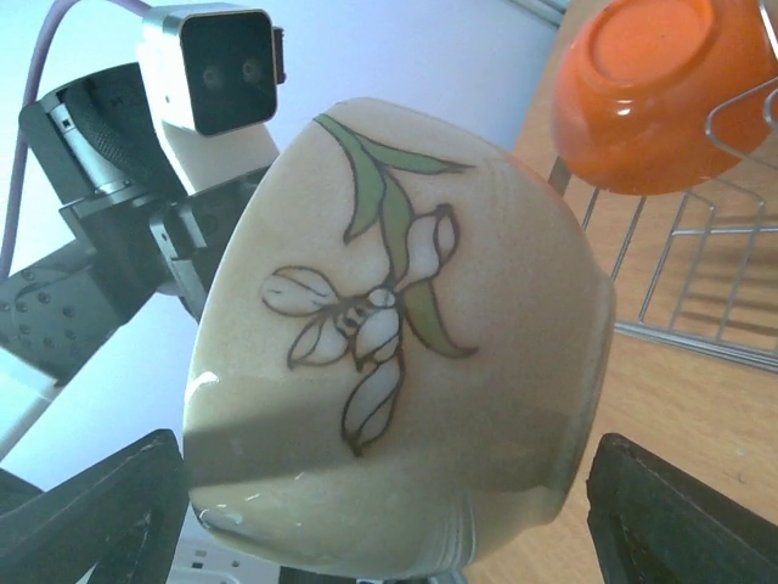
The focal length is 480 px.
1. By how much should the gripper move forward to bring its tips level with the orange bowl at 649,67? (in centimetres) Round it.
17 centimeters
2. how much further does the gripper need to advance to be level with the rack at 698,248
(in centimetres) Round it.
21 centimeters
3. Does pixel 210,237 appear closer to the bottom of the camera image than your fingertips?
Nope
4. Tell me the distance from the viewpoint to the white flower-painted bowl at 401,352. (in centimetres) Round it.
8 centimeters
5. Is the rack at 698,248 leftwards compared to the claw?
Nope
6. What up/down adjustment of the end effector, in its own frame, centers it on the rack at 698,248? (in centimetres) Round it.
Down by 4 centimeters
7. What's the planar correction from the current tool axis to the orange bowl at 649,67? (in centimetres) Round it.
Right by 12 centimeters; up by 7 centimeters
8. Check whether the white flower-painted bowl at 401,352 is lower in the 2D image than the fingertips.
Nope
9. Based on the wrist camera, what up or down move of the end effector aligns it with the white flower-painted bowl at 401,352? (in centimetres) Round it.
Up by 3 centimeters
